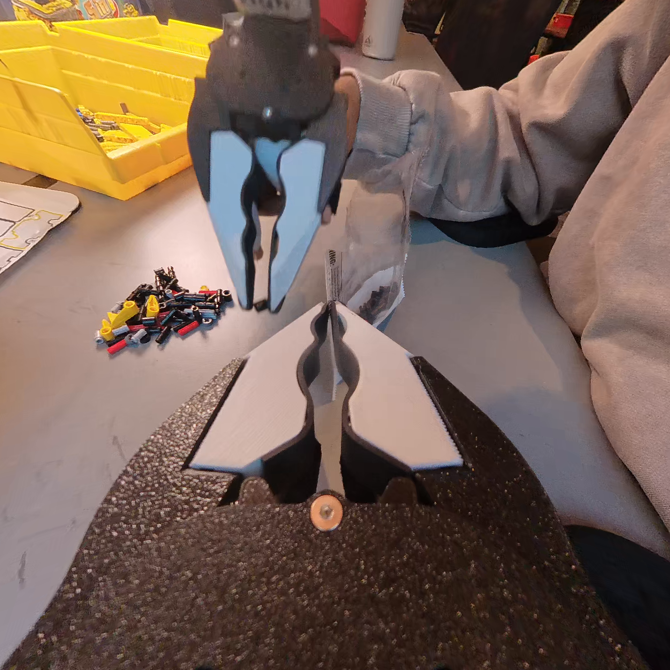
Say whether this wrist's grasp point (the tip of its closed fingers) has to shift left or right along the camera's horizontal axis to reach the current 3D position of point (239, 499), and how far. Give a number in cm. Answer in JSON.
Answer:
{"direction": "left", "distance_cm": 2.0}

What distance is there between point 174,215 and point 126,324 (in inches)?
6.45

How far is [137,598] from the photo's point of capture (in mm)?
42

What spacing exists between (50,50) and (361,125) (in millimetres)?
516

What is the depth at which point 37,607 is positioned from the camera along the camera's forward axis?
0.12m

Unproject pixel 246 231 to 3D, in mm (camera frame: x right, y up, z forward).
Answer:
(-52, 60, 163)

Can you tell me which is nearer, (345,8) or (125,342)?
(125,342)

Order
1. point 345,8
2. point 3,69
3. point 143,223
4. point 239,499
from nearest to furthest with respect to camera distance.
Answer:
point 239,499, point 143,223, point 3,69, point 345,8

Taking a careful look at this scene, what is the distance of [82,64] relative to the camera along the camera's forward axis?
41.0cm

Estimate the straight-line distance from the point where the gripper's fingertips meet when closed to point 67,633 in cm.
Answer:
13.2

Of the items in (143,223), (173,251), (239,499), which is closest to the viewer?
(239,499)

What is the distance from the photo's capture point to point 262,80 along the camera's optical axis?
157 mm

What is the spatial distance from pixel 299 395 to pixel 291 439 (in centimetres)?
1.5

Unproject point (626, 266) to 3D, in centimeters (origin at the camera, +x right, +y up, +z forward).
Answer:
(21.6, 5.1, 20.8)

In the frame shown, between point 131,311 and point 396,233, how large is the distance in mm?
204

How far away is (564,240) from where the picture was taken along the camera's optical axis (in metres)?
0.27

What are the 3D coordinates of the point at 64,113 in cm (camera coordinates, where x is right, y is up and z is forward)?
(-24.4, 19.9, 25.4)

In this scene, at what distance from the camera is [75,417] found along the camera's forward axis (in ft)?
0.58

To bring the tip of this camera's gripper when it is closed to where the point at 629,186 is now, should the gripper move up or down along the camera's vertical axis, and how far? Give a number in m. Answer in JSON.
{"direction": "up", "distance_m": 0.099}

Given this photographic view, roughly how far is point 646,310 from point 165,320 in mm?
348

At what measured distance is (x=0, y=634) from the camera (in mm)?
119

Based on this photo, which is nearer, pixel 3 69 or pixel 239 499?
pixel 239 499

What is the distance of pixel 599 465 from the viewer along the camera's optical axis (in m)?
0.19

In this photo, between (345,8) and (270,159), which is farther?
(345,8)

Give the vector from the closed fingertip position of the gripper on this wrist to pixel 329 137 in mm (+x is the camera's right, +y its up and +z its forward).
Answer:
(-3, 100, 10)

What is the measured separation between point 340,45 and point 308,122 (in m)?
0.98

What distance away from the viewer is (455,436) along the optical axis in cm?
7.1
